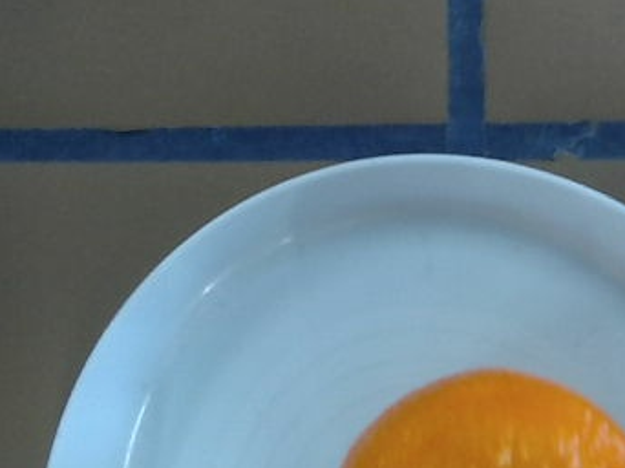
How far into the scene is the plate at (240, 377), counting from the camera?
Approximately 22.4 centimetres.
Report the point-to-point distance between the plate at (240, 377) and pixel (220, 255).
Approximately 3.2 centimetres.
Give me the range from the camera to pixel (119, 90).
Approximately 24.3 centimetres.
How far into the scene is pixel (117, 63), counting from the camera?
Approximately 24.4 centimetres.
For this image, determine the depth of pixel (220, 255).
Approximately 21.8 centimetres.
Tell me how far into the scene pixel (488, 293) sits, measured from the camera.
Approximately 21.2 centimetres.
Judge whether pixel (53, 373) lies more than 10 centimetres away from the camera. Reply YES or NO.
YES.
